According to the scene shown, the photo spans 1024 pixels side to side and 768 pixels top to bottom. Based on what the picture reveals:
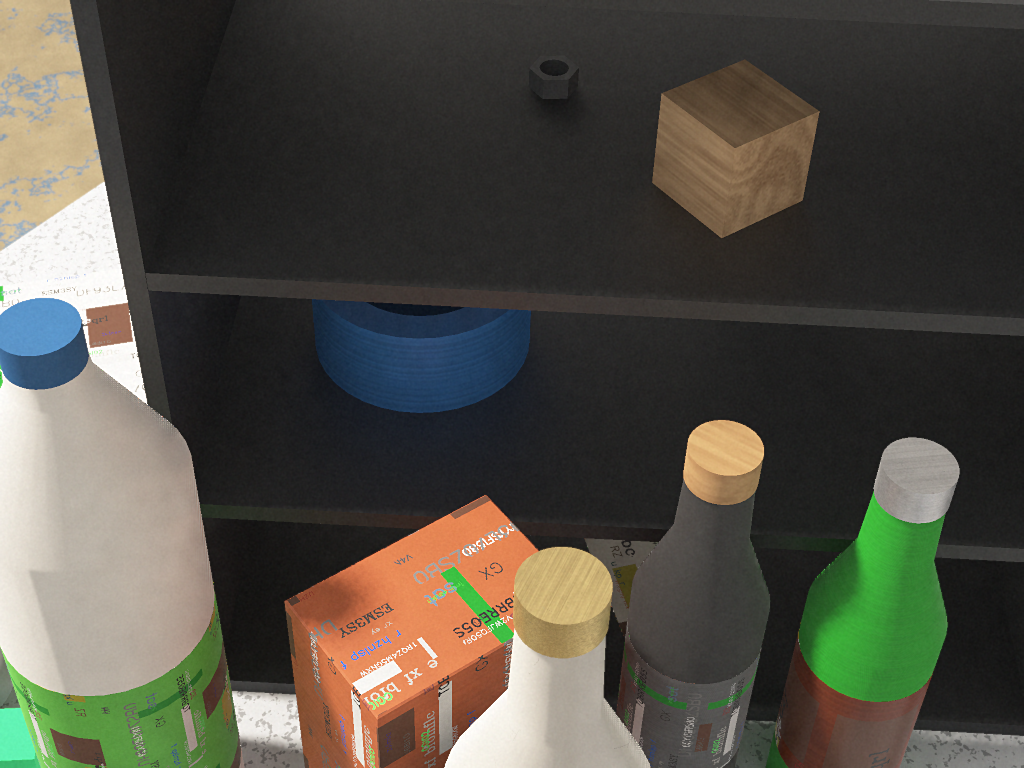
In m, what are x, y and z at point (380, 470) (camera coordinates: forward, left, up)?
(0.731, 0.060, -0.040)

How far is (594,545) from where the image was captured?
0.876 m

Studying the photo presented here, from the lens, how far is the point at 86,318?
0.909 m

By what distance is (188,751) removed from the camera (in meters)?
0.678

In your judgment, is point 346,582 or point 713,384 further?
point 713,384

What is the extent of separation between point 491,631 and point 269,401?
0.197 metres

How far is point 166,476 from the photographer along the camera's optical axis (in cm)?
59.1

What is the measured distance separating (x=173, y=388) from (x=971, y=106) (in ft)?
1.223

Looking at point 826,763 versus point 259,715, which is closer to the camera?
point 826,763

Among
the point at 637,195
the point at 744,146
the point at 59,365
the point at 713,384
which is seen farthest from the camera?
the point at 713,384

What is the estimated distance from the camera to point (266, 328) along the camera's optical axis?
79.8 centimetres

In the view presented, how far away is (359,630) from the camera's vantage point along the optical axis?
62.0 cm

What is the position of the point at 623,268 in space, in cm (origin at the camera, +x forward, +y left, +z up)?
(62.9, -4.4, 4.5)

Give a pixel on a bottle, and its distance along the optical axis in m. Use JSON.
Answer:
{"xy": [699, 611], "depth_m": 0.662}

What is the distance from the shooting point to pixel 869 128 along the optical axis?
2.298 ft

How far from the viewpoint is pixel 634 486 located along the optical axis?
2.388ft

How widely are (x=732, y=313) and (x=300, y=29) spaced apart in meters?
0.263

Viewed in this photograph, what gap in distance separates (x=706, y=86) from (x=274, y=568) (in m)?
0.372
